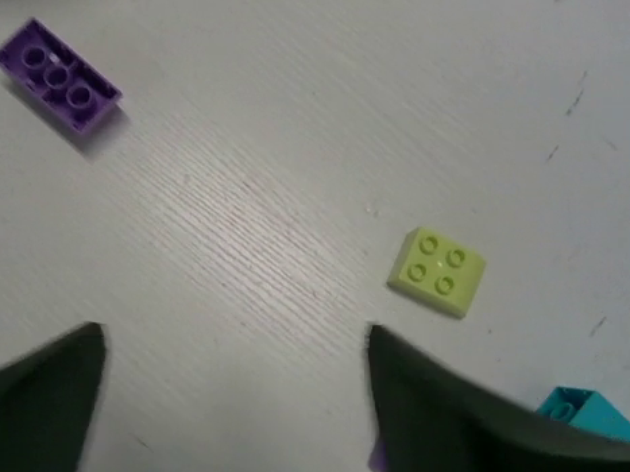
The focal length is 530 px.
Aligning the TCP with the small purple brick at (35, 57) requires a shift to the left.
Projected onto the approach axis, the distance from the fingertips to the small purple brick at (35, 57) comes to 187 mm.
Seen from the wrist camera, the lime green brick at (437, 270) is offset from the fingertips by 101 mm right.
